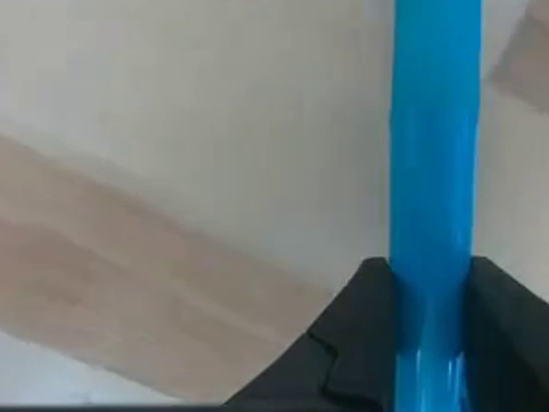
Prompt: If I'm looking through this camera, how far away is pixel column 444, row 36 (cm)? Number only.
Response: 8.7

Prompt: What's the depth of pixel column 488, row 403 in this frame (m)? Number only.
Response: 0.078

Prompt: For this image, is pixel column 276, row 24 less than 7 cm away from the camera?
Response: no

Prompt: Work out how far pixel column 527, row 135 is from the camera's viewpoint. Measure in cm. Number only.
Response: 11.2

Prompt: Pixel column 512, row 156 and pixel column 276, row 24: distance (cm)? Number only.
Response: 5.2

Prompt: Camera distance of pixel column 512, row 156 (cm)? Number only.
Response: 11.3

